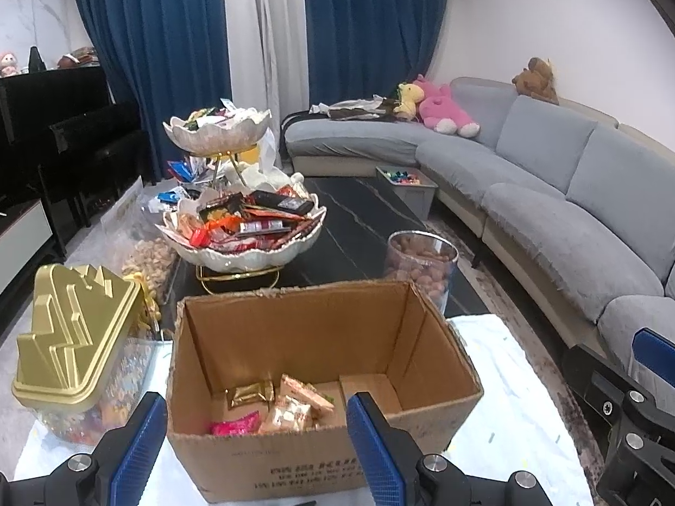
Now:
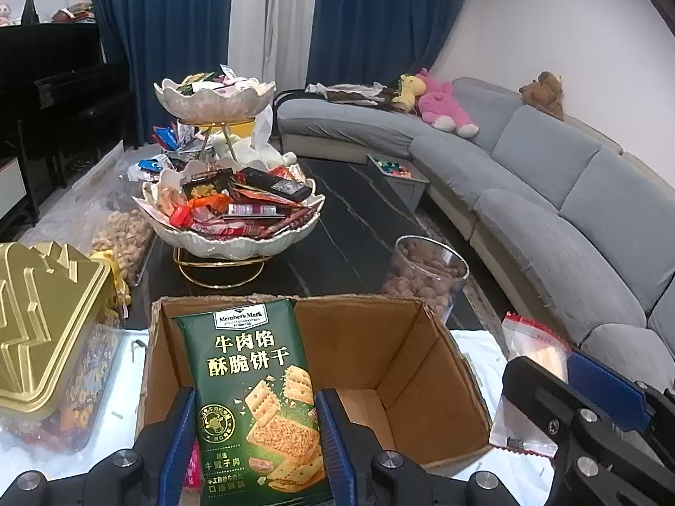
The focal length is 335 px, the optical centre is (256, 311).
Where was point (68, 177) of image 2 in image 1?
[91, 216]
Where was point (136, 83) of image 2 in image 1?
[147, 122]
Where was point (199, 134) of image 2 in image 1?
[210, 164]
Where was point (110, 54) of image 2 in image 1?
[118, 95]
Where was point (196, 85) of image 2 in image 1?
[200, 120]
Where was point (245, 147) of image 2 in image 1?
[253, 173]
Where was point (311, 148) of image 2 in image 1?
[320, 167]
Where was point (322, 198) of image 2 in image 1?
[324, 210]
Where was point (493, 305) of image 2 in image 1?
[511, 297]
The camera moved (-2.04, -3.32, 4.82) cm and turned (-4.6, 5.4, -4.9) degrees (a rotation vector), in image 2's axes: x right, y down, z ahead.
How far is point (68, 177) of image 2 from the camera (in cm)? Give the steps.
In image 1: (91, 216)
Lens distortion: too large to triangulate
Depth ≈ 176.9 cm
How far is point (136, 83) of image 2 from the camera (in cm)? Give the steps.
In image 1: (147, 122)
Lens distortion: too large to triangulate
Depth ≈ 193.1 cm
